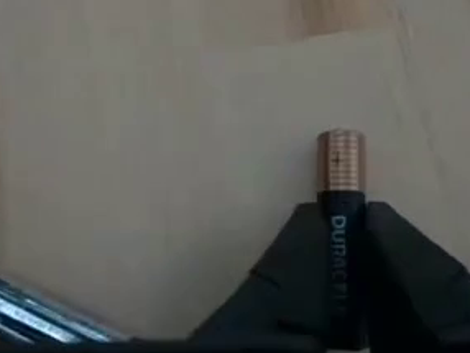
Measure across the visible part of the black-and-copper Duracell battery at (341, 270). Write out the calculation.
Physical span ~ 4.2 cm
Endpoints: (341, 130), (341, 348)
Apparent span = 348 - 130 = 218 px
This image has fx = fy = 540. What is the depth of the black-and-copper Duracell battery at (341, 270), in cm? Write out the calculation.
Distance = focal length * physical span / apparent span = 540 * 4.2 / 218 = 10.4 cm
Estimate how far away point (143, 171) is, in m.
0.113
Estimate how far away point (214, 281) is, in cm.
10.9
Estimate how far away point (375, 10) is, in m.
0.128
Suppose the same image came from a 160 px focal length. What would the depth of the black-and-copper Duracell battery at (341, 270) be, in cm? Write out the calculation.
Distance = focal length * physical span / apparent span = 160 * 4.2 / 218 = 3.1 cm
